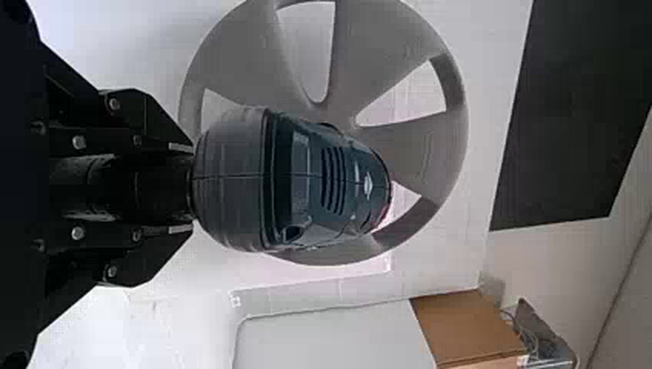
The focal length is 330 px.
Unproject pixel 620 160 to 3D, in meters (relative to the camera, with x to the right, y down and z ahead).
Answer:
(1.198, -0.106, 1.334)

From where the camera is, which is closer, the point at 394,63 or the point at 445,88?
the point at 394,63

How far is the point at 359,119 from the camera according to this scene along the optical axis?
414mm

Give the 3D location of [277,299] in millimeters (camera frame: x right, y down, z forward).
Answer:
(-189, 446, 1317)

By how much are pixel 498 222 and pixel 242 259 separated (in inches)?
47.90

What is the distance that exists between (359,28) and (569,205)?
151.8 cm

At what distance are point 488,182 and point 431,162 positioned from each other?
100.4cm

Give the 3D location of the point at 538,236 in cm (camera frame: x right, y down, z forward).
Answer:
(95.5, 22.0, 147.1)

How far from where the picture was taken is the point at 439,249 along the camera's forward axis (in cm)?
130.1

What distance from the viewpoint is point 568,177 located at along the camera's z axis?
1328mm

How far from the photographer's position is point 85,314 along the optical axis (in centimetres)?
39.6

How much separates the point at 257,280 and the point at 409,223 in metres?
0.258

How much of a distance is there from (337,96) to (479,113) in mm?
921

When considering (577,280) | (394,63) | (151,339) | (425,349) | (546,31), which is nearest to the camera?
(394,63)

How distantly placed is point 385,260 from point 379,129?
0.261 m

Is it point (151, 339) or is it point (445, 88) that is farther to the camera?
point (151, 339)

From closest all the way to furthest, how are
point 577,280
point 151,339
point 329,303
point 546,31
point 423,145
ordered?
point 423,145 → point 151,339 → point 546,31 → point 329,303 → point 577,280

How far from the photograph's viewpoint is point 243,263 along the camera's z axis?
492 mm

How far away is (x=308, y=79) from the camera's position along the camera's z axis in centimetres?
39.9

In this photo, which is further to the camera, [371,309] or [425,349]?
[371,309]

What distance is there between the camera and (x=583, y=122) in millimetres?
1221

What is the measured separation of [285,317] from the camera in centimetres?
137.4

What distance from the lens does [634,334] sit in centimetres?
177.3
